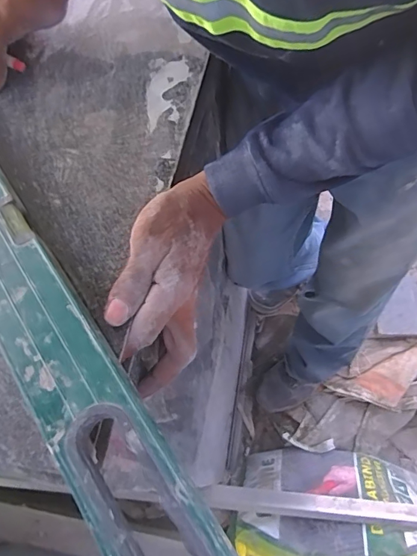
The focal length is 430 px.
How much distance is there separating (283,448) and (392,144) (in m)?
0.89

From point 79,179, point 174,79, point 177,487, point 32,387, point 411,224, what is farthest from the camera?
point 411,224

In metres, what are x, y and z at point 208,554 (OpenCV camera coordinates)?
(0.000, 0.148, 0.231)

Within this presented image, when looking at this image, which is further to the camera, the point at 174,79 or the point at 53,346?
the point at 174,79

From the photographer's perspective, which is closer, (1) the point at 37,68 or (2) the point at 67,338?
(2) the point at 67,338

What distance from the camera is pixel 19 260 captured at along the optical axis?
12.82 inches

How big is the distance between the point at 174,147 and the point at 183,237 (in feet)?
0.38

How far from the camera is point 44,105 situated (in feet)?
1.39

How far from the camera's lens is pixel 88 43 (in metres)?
0.46

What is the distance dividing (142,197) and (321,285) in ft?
1.31

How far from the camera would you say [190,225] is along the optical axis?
0.32 meters

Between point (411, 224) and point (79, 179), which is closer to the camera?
point (79, 179)

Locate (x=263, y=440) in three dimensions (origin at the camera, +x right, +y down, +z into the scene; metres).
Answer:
(0.139, 0.409, 1.071)

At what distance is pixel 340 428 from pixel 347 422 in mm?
23

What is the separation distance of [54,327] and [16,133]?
21.7 cm

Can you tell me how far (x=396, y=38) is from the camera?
294mm

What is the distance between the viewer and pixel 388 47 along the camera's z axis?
0.992 ft

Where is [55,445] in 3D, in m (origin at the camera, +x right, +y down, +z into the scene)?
(-0.092, 0.102, 0.267)

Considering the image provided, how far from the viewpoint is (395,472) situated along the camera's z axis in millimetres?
984

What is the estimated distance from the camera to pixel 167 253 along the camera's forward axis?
30.9cm

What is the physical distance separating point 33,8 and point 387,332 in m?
0.96

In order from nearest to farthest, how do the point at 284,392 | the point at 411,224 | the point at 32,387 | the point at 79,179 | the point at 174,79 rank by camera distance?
the point at 32,387, the point at 79,179, the point at 174,79, the point at 411,224, the point at 284,392

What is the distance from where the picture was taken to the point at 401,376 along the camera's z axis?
3.296 ft
